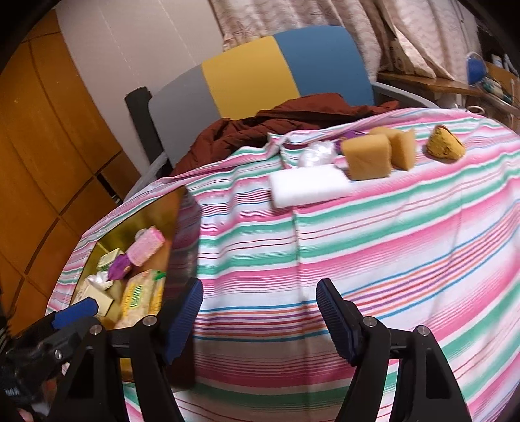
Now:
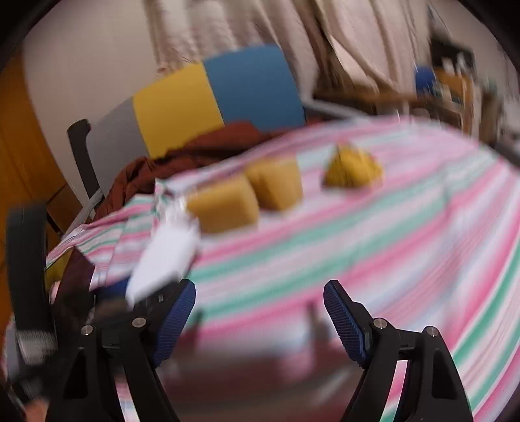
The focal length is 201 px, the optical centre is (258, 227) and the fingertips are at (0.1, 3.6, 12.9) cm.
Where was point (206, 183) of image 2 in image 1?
[331, 137]
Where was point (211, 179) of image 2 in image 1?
[335, 135]
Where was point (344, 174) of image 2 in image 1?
[444, 147]
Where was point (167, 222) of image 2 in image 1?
[307, 164]
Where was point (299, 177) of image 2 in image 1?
[415, 143]
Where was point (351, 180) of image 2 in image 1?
[448, 153]
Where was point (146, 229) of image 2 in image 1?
[270, 172]
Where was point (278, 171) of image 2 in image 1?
[406, 134]
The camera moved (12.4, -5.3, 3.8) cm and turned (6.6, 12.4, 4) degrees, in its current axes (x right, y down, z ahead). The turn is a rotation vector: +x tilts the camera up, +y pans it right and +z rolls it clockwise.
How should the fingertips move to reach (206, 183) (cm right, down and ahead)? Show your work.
In image 1: (331, 137)
Lens distortion: too large to triangulate
Depth by eye ≈ 32.2 cm
Right of the camera ≈ -8.7 cm
Down from the camera ≈ -7.3 cm
Offset = (right, down, depth) - fingertips = (-8.7, -7.3, 32.2) - (0.1, 3.6, 12.9) = (-8.8, -10.9, 19.3) cm
Between the fingers? no
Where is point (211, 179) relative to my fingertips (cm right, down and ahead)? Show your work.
In image 1: (335, 135)
Lens distortion: too large to triangulate
Depth by eye ≈ 32.4 cm
Right of the camera ≈ -7.9 cm
Down from the camera ≈ -8.0 cm
Offset = (right, down, depth) - fingertips = (-7.9, -8.0, 32.4) - (0.1, 3.6, 12.9) = (-8.0, -11.6, 19.5) cm
Between the fingers? no
